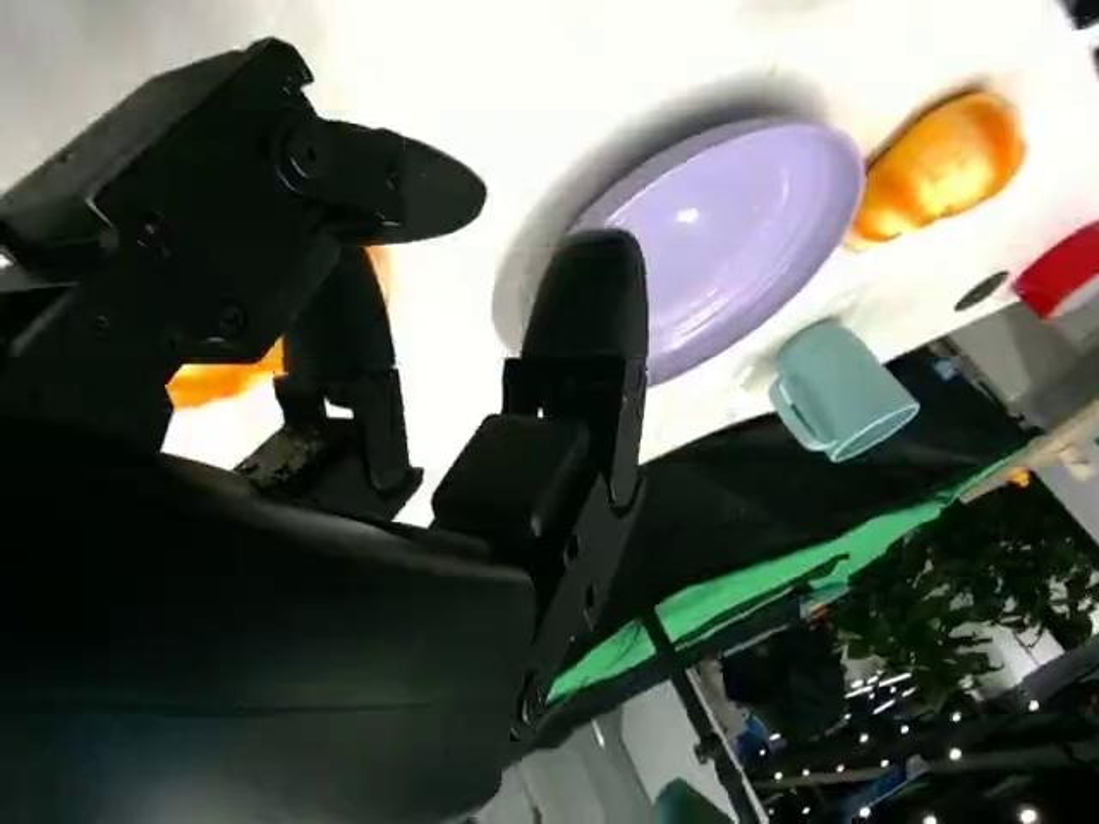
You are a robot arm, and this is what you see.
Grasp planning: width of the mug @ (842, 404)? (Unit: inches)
Around 4.4 in across.
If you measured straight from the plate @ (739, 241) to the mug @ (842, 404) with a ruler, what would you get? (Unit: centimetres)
It's about 19.5 cm.
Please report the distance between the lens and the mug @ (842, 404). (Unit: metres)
Close to 0.502 m.
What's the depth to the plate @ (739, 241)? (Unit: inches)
Close to 14.6 in.
